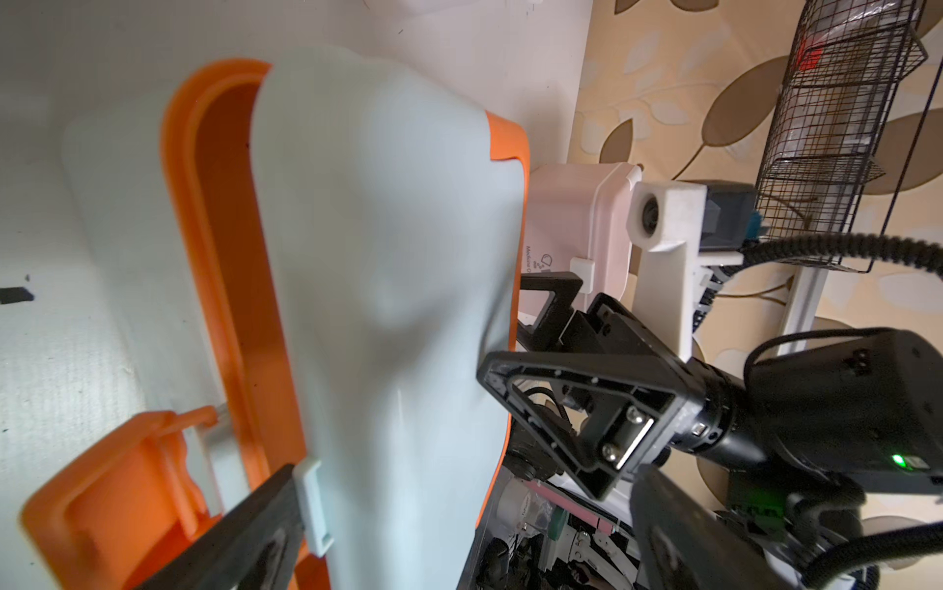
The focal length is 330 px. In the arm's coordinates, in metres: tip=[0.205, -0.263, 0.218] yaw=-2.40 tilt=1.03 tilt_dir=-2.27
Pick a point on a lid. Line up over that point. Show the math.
Lid: pixel (389, 256)
Where the gripper would land: (408, 446)
Gap right in the picture: about 0.000 m
Gap up in the picture: about 0.059 m
Picture right, in the arm's axes = (cos(yaw), sin(yaw)) = (cos(-2.40), sin(-2.40)) = (-0.737, -0.675)
Picture up, in the arm's axes = (-sin(yaw), cos(yaw)) = (0.675, -0.737)
Move = gap right * picture right + gap up * picture up = 0.000 * (-0.737, -0.675) + 0.059 * (0.675, -0.737) = (0.040, -0.043) m
New position = tip + move = (0.205, -0.263) + (0.040, -0.043) = (0.245, -0.306) m
Distance to move = sqrt(0.040^2 + (-0.043)^2) = 0.059 m
Lined up before the move (within 0.02 m)? 0.059 >= 0.02, so no
